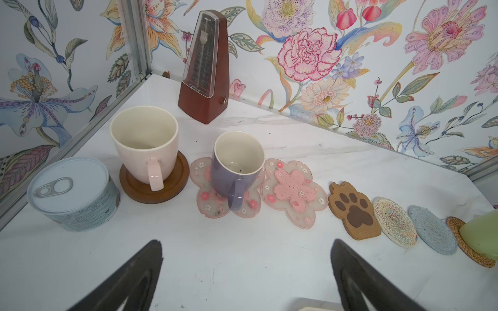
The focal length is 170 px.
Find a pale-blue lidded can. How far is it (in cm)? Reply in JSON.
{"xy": [73, 193], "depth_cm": 21.0}
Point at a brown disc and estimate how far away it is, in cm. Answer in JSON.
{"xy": [129, 188], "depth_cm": 27.8}
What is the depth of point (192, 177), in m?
0.33
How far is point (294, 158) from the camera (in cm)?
43.9
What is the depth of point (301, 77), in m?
0.51
